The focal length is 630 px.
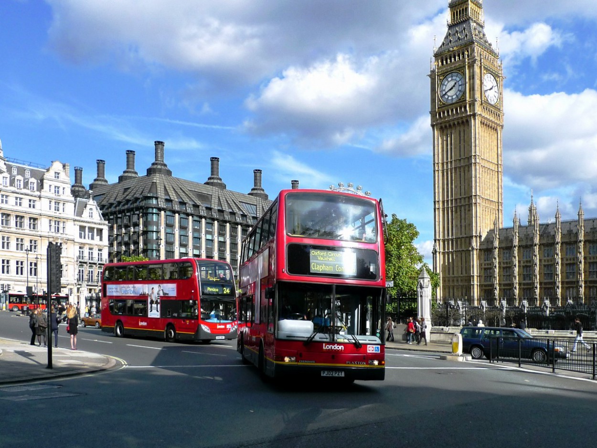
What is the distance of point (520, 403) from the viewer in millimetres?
11789

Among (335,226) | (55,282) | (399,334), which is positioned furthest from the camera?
(399,334)

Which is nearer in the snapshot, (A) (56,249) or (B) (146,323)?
(A) (56,249)

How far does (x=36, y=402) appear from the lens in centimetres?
1138

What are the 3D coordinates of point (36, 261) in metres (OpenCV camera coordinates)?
(-32.38, 4.63, 77.56)

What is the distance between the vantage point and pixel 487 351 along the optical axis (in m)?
25.6

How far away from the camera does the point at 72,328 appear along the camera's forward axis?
24188 millimetres

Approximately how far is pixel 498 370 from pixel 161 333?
54.0ft

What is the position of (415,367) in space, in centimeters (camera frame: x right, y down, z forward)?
(365, 449, 1964)

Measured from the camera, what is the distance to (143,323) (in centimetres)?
3106

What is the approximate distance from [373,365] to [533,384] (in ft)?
17.4

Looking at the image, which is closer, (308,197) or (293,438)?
(293,438)

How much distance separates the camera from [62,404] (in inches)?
439

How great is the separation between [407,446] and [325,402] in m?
3.86

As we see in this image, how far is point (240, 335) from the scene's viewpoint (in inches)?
805

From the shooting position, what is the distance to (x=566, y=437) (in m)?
8.56

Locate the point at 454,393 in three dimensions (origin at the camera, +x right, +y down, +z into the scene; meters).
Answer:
(3.26, 3.52, 13.06)

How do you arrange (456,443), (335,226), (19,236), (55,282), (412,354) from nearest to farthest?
(456,443) → (335,226) → (55,282) → (412,354) → (19,236)

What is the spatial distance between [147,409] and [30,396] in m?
3.00

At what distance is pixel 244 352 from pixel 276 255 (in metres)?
7.27

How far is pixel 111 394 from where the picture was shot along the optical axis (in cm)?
1258

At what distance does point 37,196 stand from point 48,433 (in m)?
75.2
